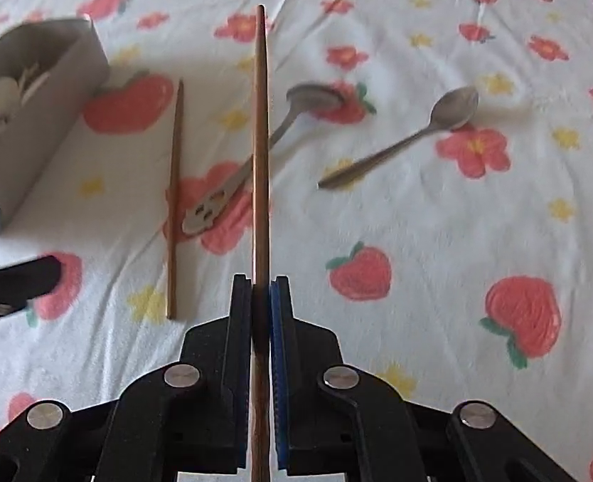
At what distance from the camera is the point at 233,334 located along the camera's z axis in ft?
0.321

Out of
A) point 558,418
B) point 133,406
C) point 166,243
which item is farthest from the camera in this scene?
point 166,243

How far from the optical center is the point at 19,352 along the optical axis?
0.707ft

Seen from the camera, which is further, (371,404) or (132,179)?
(132,179)

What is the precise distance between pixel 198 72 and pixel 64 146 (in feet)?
0.423

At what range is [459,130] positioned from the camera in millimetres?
296

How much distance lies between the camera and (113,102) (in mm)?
332

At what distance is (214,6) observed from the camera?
0.413 metres

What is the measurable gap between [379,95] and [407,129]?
0.041m

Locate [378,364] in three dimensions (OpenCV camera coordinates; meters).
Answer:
(0.041, 0.062, 0.212)

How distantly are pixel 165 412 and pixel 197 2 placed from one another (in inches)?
18.24

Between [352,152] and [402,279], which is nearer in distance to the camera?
[402,279]

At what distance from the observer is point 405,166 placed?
280 mm

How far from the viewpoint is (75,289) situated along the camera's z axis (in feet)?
0.785

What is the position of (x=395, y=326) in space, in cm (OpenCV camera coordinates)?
(5.2, 4.5, 22.3)

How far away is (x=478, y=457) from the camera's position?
0.061 m

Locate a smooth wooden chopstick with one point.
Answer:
[261,144]

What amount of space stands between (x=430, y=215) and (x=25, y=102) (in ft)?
0.938
